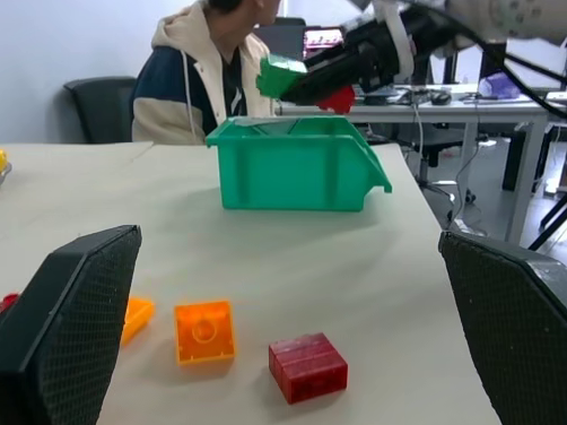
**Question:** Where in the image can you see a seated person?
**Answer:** (220, 51)

